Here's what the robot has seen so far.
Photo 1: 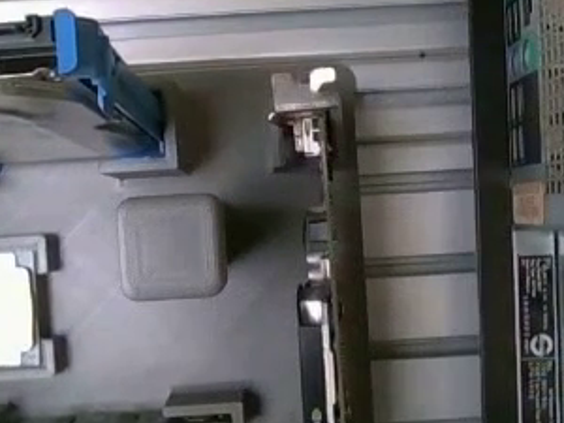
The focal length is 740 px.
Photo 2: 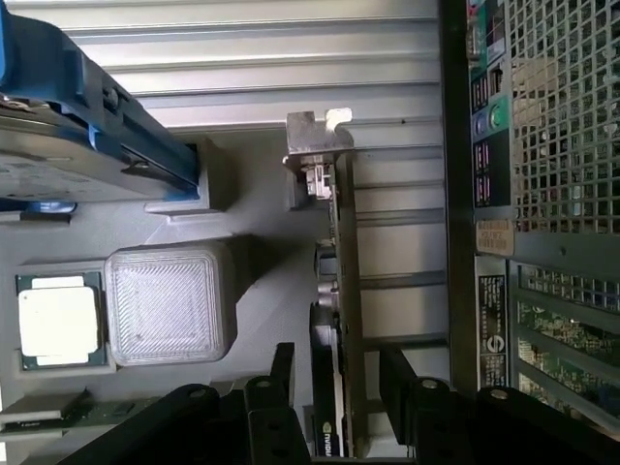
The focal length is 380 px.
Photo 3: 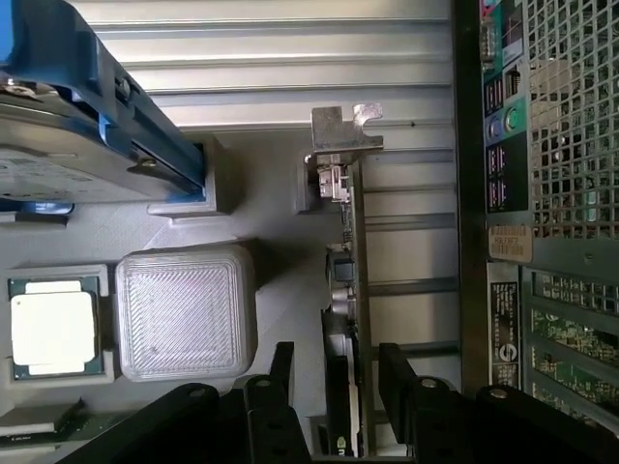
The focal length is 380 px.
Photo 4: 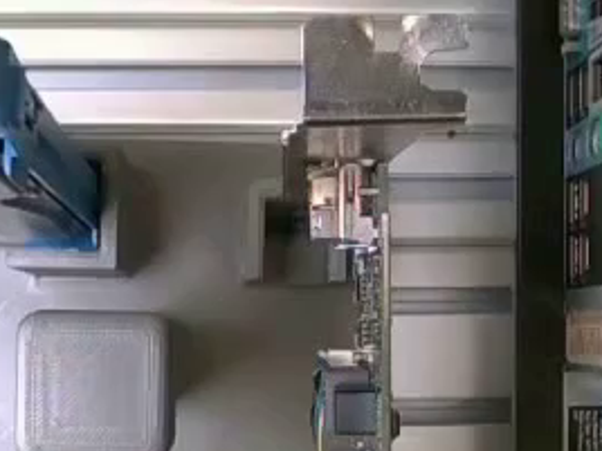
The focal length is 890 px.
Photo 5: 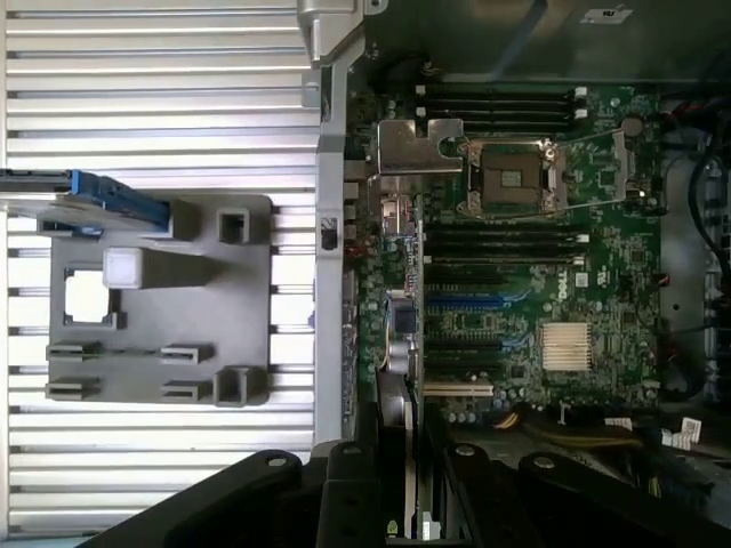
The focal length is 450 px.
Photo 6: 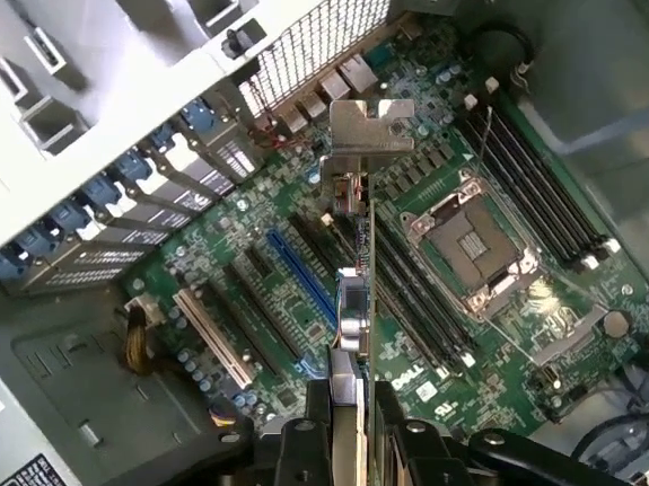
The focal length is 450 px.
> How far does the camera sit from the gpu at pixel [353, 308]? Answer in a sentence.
The distance between the lens and the gpu at pixel [353, 308] is 146 millimeters.
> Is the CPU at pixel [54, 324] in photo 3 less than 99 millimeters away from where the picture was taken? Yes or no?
No.
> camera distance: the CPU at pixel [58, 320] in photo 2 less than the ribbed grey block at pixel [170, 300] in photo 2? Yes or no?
No.
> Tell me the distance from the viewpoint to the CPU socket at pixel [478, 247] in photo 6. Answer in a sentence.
The distance between the lens and the CPU socket at pixel [478, 247] in photo 6 is 336 millimeters.
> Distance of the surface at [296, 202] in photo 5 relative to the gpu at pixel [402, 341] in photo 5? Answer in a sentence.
The segment joining the gpu at pixel [402, 341] in photo 5 and the surface at [296, 202] in photo 5 has a length of 325 millimeters.
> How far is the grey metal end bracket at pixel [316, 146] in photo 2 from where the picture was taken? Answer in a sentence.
Looking through the camera, the grey metal end bracket at pixel [316, 146] in photo 2 is about 110 millimeters away.
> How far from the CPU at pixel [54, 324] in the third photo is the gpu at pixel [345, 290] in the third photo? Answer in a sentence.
Between the gpu at pixel [345, 290] in the third photo and the CPU at pixel [54, 324] in the third photo, the distance is 157 millimeters.
